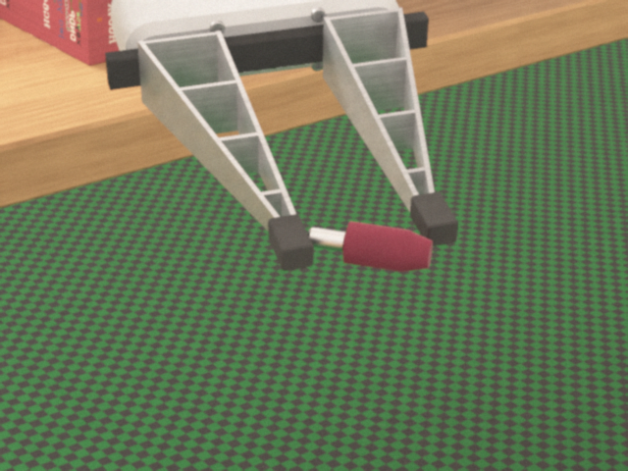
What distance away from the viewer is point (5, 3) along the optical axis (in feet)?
2.664

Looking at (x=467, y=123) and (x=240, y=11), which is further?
(x=467, y=123)

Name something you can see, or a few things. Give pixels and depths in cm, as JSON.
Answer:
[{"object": "plug", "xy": [376, 246], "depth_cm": 41.8}]

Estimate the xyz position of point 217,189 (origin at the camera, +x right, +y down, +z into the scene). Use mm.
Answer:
(-166, -78, 2657)

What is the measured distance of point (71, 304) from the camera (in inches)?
90.22

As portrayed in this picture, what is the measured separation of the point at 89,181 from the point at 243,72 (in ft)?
0.721

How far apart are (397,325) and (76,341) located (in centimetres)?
46.5

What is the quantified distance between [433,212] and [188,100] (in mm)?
87

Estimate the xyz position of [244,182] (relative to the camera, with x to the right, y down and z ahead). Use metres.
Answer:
(-0.020, -0.015, 0.441)

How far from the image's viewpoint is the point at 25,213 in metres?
2.557

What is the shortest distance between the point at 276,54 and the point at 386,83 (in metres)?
0.040

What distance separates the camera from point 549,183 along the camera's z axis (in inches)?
106.83

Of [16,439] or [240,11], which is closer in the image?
[240,11]

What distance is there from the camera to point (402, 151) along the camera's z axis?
2.822 m

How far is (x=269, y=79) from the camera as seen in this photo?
75.5 cm

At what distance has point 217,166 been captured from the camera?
0.457 metres

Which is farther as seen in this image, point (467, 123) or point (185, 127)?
point (467, 123)

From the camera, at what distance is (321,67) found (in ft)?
1.705
